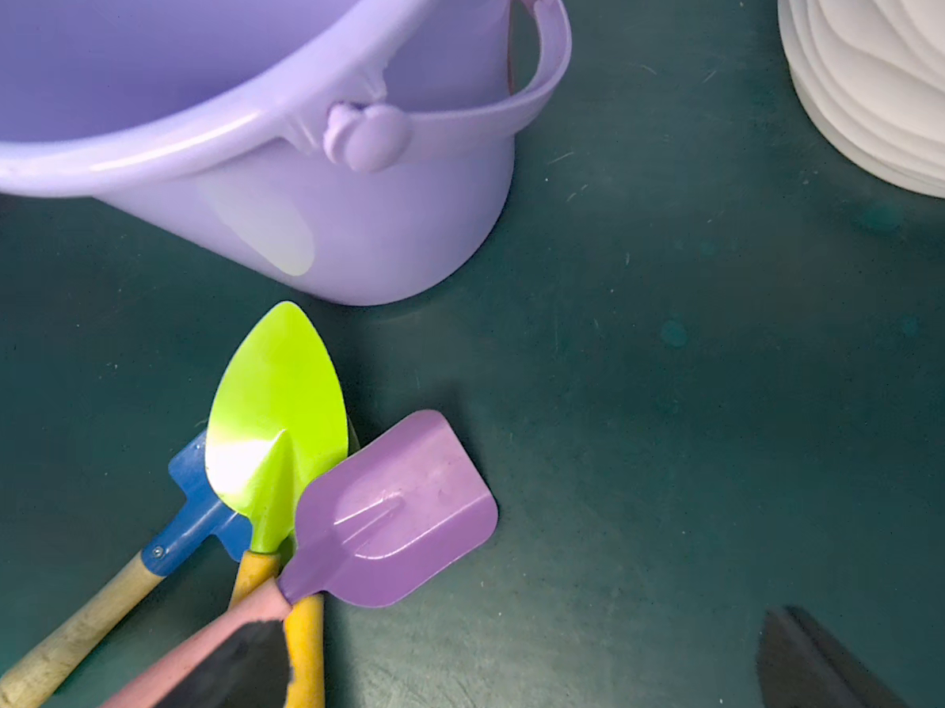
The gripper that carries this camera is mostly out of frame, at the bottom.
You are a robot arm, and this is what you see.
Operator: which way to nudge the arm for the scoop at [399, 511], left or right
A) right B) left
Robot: B
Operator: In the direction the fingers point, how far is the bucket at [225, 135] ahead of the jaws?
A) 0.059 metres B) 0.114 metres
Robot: A
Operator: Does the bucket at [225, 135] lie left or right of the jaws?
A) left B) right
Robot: A
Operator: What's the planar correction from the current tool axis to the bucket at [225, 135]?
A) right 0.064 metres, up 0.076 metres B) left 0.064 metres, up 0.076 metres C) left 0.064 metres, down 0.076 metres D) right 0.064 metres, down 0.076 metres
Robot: B
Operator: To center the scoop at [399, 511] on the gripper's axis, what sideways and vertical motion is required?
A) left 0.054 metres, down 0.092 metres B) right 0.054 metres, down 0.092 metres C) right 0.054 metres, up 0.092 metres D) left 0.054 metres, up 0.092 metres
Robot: A
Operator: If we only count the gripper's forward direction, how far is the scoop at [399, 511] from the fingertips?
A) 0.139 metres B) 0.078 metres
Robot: A
